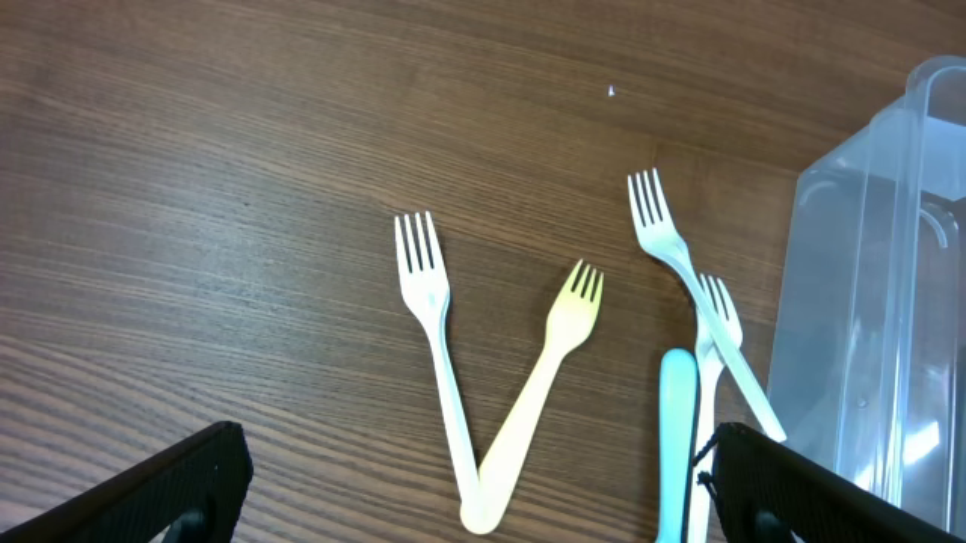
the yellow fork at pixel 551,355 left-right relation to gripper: right
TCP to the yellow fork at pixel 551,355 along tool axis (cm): 15.5
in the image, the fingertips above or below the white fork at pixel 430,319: below
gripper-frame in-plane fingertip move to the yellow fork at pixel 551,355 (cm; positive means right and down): [3.8, 9.0]
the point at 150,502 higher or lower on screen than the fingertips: lower
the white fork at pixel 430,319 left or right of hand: left
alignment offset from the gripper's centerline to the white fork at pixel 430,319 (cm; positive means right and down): [-2.8, 6.9]
